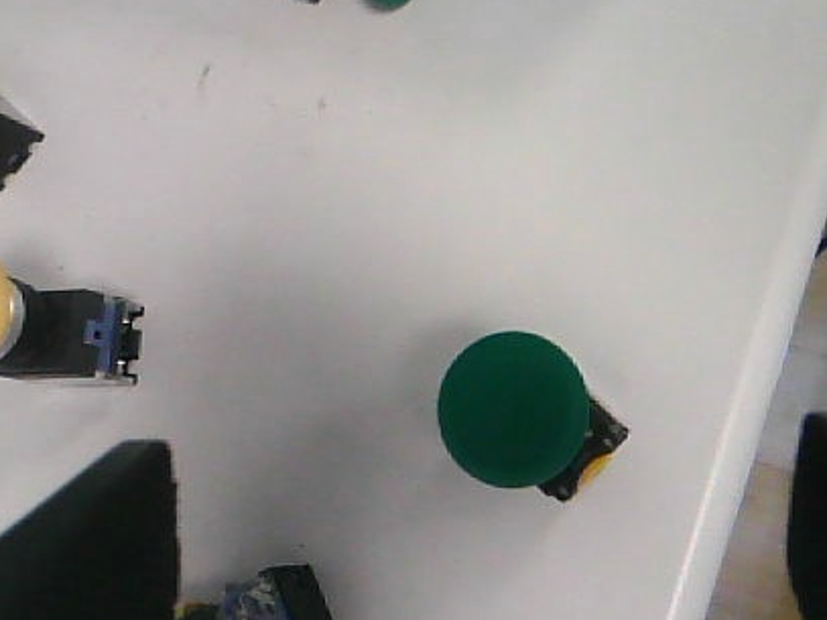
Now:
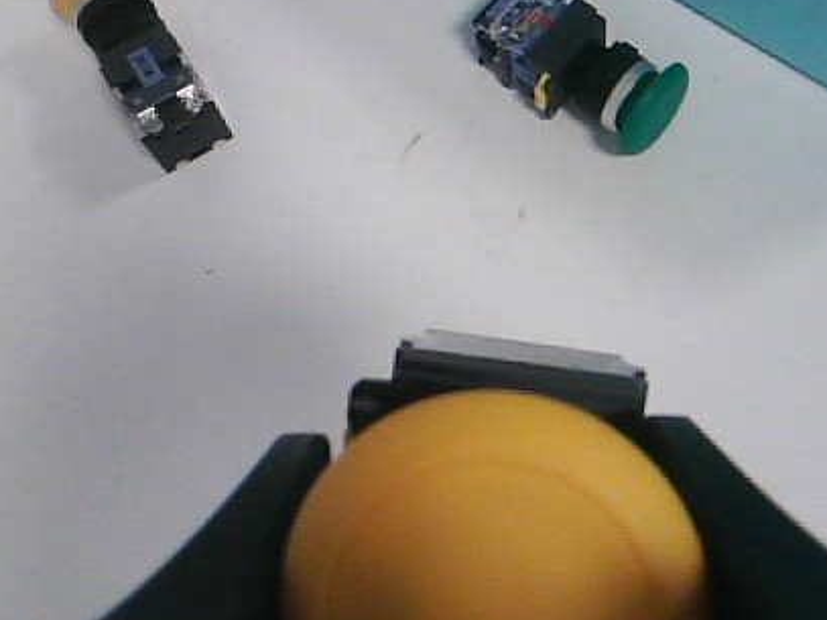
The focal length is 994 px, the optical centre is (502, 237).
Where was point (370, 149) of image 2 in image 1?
[169, 97]
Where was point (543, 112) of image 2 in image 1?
out of view
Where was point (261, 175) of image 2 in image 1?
[81, 161]
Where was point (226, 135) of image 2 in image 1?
[36, 136]
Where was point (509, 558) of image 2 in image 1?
out of view
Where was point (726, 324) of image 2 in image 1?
[538, 129]
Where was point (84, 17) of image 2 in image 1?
out of view
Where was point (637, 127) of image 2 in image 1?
out of view
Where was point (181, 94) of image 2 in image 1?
out of view
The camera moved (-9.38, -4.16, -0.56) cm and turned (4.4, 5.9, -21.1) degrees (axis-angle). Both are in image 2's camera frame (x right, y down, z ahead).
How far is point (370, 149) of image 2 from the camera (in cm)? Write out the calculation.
Match in image 1: (169, 97)
Lens distortion: small
Corrected for the turn = (169, 97) rotated by (-4.4, -5.9, 21.1) degrees = (120, 37)
Disparity in x = 120 - 370 = -250 px
Pixels from centre = 120 - 502 = -382 px
Depth = (focal length · move right - pixels from centre · move ahead) / disparity = (994 · (-9.38) - (-382) · (-0.56)) / (-250) = (-9323.72 - 213.92) / (-250) = -9537.64 / (-250) = 38.2 cm
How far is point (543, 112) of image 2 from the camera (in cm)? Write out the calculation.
Match in image 1: out of view, so can't triangulate
Depth ≈ 38.4 cm
